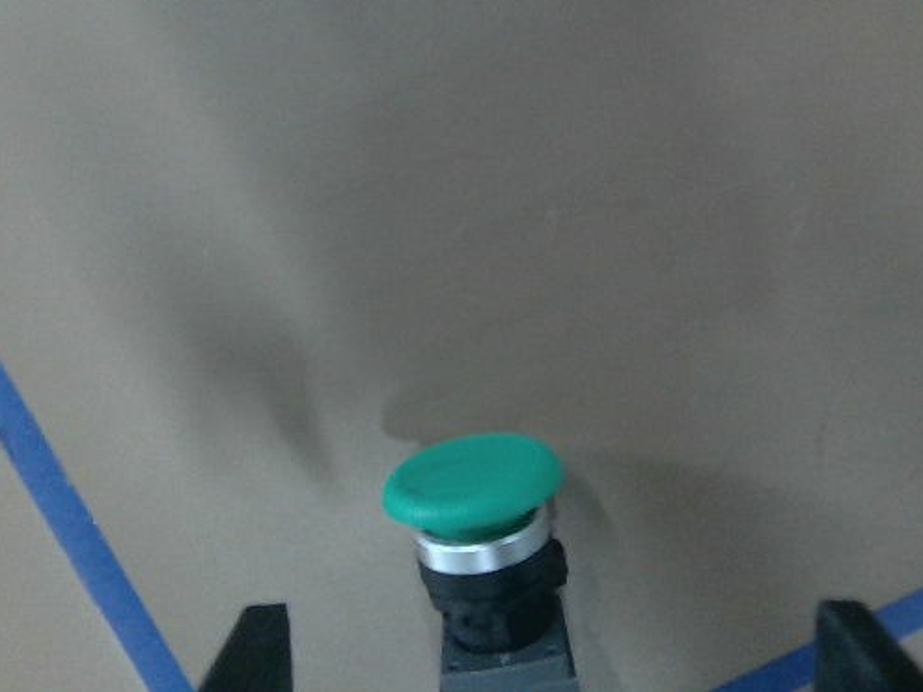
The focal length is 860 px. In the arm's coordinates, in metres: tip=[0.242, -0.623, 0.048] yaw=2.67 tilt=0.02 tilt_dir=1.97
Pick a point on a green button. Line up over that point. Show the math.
Green button: at (470, 487)
Where the gripper would land: (549, 576)
Gap right in the image ≈ -0.016 m
Gap up in the image ≈ 0.020 m
Image right, in the arm's axes = (cos(yaw), sin(yaw)) = (cos(2.67), sin(2.67)) = (-0.891, 0.454)
Image up, in the arm's axes = (-sin(yaw), cos(yaw)) = (-0.454, -0.891)
Move = gap right × image right + gap up × image up = -0.016 × (-0.891, 0.454) + 0.020 × (-0.454, -0.891) = (0.005, -0.025) m
Target = tip + move = (0.242, -0.623) + (0.005, -0.025) = (0.247, -0.648) m
Distance to move = √(0.005² + (-0.025)²) = 0.025 m
Lined up to begin with (within 0.02 m)? 0.025 ≥ 0.02, so no
